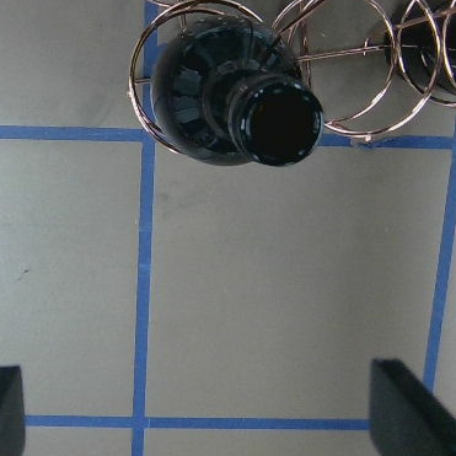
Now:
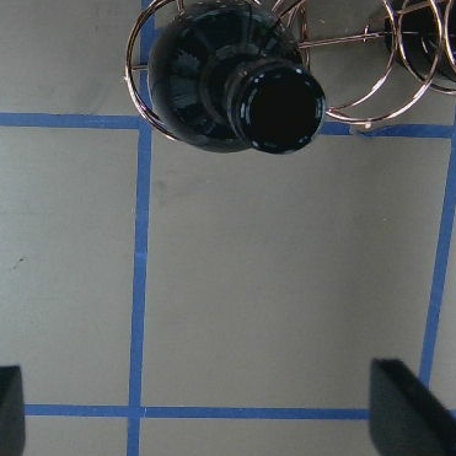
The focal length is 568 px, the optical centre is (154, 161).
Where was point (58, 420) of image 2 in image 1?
[62, 432]
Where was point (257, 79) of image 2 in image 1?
[257, 93]
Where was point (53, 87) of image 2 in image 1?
[58, 101]
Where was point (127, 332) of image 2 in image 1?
[131, 343]
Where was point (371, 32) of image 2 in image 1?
[371, 45]
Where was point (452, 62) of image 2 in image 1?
[451, 75]
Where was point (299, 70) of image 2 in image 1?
[298, 85]
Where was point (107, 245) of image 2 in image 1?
[111, 256]
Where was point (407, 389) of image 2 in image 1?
on the gripper
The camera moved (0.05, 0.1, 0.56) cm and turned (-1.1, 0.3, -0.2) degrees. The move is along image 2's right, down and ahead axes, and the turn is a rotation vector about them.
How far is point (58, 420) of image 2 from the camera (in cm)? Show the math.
In image 1: (62, 432)
Lens distortion: small
Without the rotation = (62, 432) rotated by (1.1, -0.3, 0.2) degrees = (59, 419)
Disparity in x = 59 − 58 = 1 px, too small to triangulate
Depth by eye ≈ 46.7 cm
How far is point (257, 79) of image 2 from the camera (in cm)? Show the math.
In image 1: (257, 93)
Lens distortion: small
Without the rotation = (257, 93) rotated by (1.1, -0.3, 0.2) degrees = (254, 82)
Disparity in x = 254 − 257 = -3 px, too small to triangulate
Depth by eye ≈ 17.2 cm
